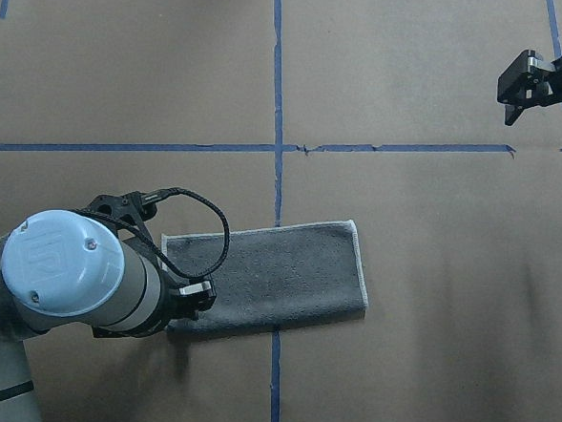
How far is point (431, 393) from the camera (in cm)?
78.7
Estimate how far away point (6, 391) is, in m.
0.506
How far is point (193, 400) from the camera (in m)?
0.782
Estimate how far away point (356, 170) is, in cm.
88.9
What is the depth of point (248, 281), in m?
0.821
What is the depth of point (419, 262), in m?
0.839
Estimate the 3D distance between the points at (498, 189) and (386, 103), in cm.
19.2
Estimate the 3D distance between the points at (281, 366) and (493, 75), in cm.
50.1
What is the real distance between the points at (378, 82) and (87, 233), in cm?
56.5
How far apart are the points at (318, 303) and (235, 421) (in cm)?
16.8
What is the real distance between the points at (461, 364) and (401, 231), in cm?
18.0
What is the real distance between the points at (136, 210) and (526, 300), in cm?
48.6
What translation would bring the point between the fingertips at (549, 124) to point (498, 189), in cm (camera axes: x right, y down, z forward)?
-1.0, 6.3, 14.9
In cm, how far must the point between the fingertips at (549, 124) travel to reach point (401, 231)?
22.2
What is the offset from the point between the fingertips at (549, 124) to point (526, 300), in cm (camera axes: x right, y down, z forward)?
0.7, 20.3, 9.3
